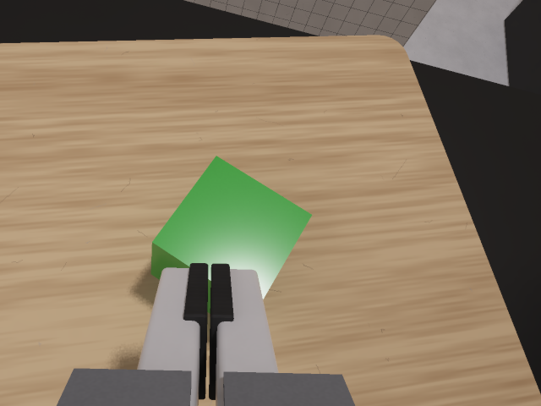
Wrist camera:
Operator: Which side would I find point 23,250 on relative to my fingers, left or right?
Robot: Left.
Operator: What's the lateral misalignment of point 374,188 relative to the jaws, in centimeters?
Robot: Estimate: 9.2 cm to the right.
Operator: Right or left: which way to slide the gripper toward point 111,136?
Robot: Left, that's it.
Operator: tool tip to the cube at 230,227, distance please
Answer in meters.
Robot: That's about 0.046 m.
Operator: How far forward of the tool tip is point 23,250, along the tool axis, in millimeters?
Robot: Approximately 73 mm.
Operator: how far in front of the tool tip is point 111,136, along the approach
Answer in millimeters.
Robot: 119 mm in the pointing direction.
